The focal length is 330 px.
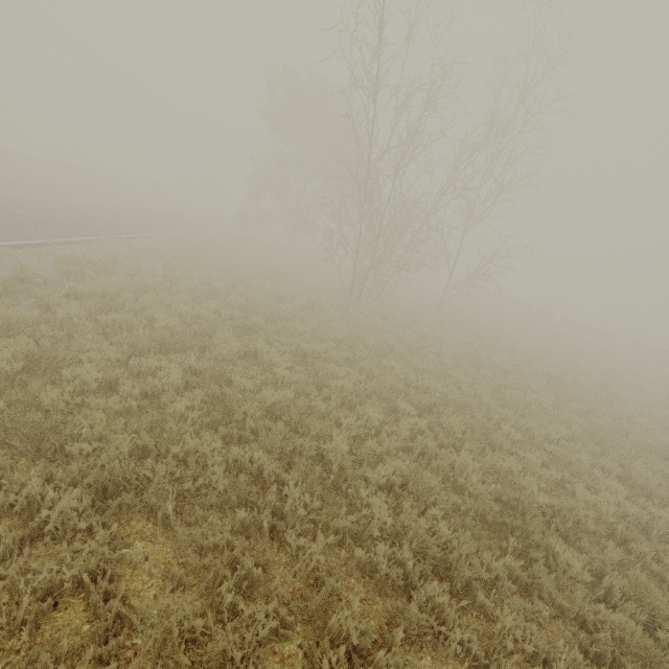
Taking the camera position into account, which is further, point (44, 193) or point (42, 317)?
point (44, 193)

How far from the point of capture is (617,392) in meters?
14.1

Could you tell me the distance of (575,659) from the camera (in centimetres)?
370

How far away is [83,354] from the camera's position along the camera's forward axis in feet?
20.3

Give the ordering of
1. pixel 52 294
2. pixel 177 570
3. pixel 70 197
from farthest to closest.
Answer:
pixel 70 197 > pixel 52 294 > pixel 177 570

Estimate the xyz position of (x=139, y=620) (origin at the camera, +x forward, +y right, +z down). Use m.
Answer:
(2.80, -1.63, 2.39)

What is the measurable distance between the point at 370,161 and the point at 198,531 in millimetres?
15492

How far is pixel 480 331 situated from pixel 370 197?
9.54 meters

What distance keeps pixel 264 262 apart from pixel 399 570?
61.9 ft

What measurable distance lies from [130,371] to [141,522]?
11.3 ft

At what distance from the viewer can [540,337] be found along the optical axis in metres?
23.3

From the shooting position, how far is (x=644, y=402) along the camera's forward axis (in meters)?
14.3

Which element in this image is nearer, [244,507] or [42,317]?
[244,507]

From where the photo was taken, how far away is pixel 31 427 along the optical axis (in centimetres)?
408

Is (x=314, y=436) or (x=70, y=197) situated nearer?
(x=314, y=436)

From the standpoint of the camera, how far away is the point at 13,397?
483 centimetres

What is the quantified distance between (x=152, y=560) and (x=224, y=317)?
24.6 feet

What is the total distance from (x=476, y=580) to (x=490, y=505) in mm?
1770

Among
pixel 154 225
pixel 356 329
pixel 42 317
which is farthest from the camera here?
pixel 154 225

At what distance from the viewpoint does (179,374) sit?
6.18m

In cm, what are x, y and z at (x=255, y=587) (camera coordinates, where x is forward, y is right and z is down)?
(363, -86, 275)
